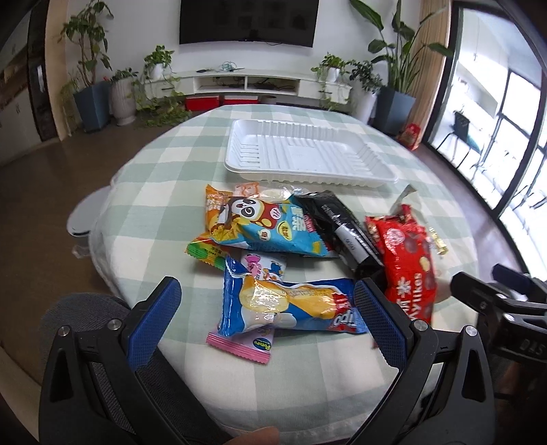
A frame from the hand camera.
Prompt: how far is point (x=397, y=125) from point (x=234, y=159) in real life
Response: Approx. 273.4 centimetres.

Prompt: Camera distance of point (x=397, y=125)?
Response: Approx. 210.7 centimetres.

Prompt: Of point (x=175, y=66) and point (x=218, y=362), which lies nearer to the camera?
Response: Point (x=218, y=362).

Prompt: Camera-wise, point (x=384, y=128) or point (x=232, y=189), which is closer?
Response: Point (x=232, y=189).

Prompt: Is it point (x=248, y=355) or point (x=234, y=159) that's closer to the camera?
Response: Point (x=248, y=355).

Prompt: What's the spatial distance between point (x=175, y=66) and point (x=232, y=189)?
Response: Approx. 258.4 centimetres.

Prompt: What's the spatial distance between point (x=384, y=128) and point (x=218, y=362)?
Response: Approx. 281.1 centimetres.

